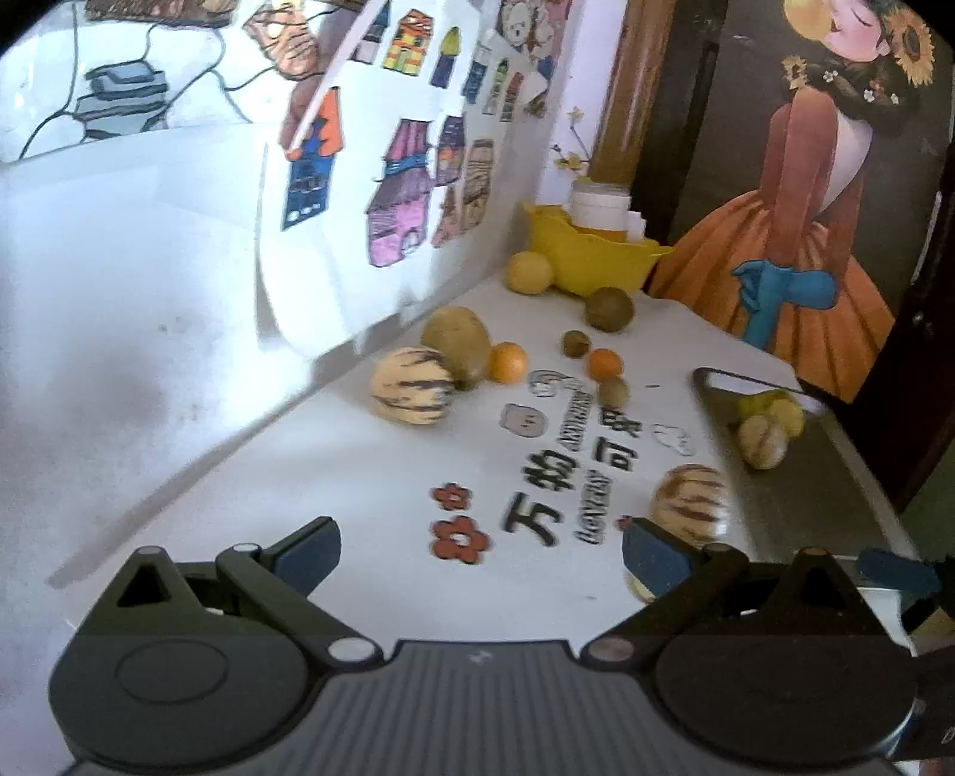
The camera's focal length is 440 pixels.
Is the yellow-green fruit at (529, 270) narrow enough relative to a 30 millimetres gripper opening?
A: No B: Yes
A
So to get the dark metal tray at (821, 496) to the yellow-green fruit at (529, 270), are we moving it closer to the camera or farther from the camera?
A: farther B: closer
A
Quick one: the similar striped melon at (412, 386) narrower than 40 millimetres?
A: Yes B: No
B
